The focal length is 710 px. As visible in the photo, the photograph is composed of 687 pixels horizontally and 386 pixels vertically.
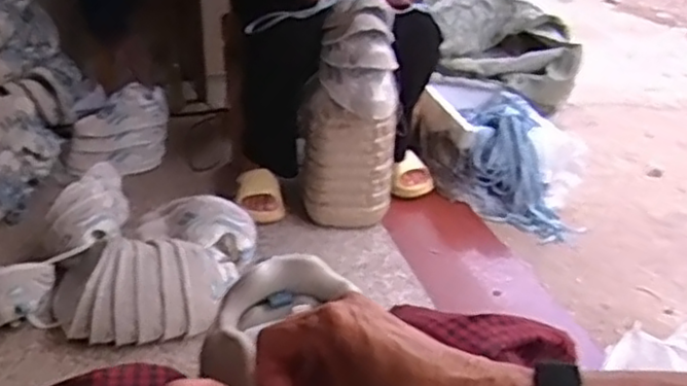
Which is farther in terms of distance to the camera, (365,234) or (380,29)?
(365,234)

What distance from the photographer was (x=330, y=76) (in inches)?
51.17

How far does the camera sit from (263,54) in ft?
4.661

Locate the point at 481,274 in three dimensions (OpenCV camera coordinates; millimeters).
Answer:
(253, 149, 1321)

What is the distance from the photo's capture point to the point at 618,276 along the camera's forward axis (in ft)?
4.699

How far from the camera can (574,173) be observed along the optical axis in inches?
63.86

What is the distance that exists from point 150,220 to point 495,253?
0.674 m

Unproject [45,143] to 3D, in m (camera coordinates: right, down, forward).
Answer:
(-0.672, -0.112, 1.562)

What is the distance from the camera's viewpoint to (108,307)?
3.619ft

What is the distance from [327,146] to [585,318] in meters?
0.559

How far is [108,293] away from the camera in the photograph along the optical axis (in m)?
1.100

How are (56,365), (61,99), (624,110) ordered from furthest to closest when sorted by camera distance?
(624,110)
(61,99)
(56,365)

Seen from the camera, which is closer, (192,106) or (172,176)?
(172,176)

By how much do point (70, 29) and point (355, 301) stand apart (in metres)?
1.721

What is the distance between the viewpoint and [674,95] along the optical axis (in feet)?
8.515

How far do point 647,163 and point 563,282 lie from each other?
784 mm

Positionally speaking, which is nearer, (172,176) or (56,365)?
(56,365)

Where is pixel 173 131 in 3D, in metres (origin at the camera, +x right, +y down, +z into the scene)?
(-0.450, -0.163, 1.840)

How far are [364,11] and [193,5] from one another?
0.874 metres

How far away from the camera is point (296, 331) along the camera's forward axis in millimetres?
397

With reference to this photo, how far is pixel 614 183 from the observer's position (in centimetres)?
179.1

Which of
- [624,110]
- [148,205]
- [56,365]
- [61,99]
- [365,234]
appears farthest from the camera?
[624,110]

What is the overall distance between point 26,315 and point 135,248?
22.4cm
